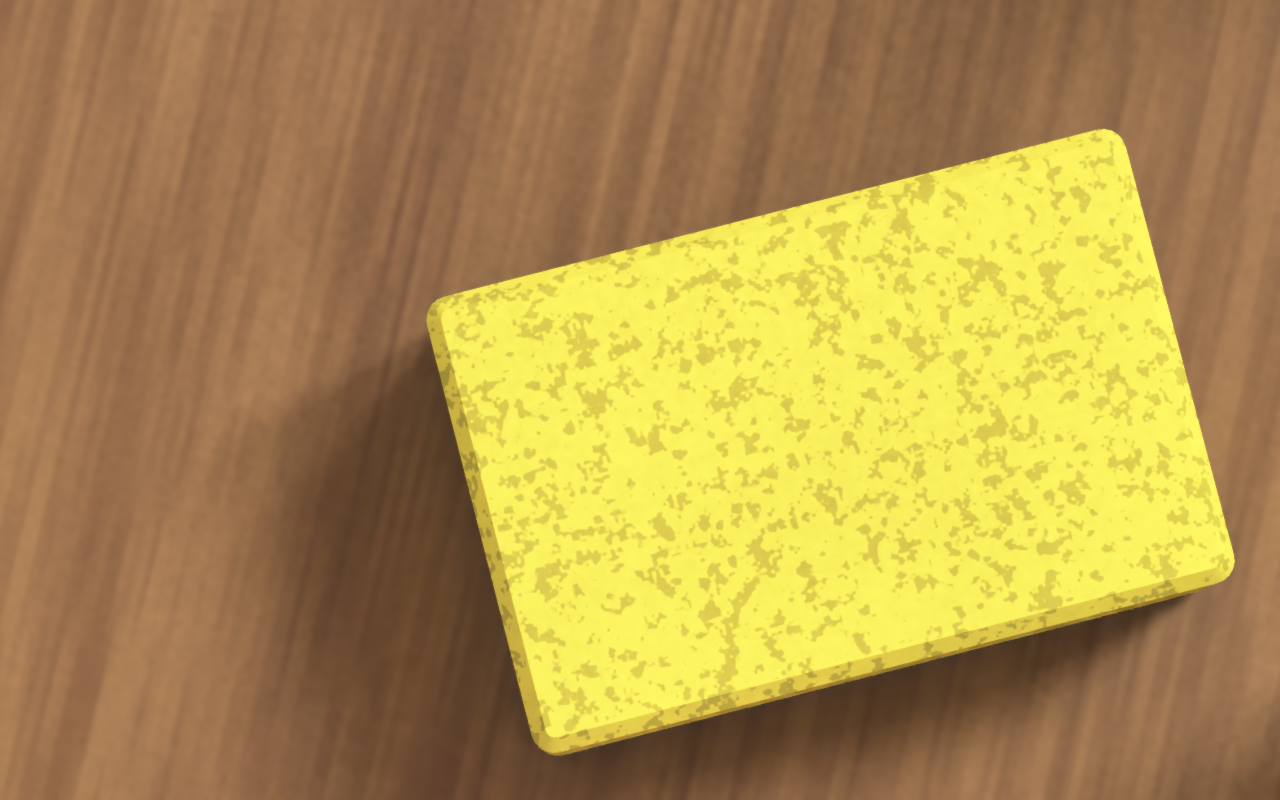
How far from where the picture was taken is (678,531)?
2.468 feet

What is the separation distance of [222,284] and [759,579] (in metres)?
0.094

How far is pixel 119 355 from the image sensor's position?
31.22 inches

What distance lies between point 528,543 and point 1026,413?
0.068 m

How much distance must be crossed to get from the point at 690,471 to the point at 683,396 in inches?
0.39

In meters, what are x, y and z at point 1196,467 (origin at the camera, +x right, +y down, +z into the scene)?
(0.074, 0.009, 0.753)

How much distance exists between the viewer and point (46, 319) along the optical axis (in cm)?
79.3

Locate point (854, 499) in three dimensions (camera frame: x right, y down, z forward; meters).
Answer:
(0.028, 0.013, 0.753)

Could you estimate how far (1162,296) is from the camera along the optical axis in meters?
0.756

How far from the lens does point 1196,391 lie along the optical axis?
792 millimetres

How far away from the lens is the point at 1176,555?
752mm

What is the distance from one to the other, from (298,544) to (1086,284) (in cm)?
11.8

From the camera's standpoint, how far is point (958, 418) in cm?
75.3

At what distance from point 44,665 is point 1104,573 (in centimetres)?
15.0

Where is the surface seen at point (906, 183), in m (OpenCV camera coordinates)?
(0.035, -0.029, 0.757)

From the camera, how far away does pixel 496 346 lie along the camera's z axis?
75.4cm

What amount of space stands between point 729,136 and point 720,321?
0.159ft

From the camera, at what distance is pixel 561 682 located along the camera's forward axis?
75.1cm
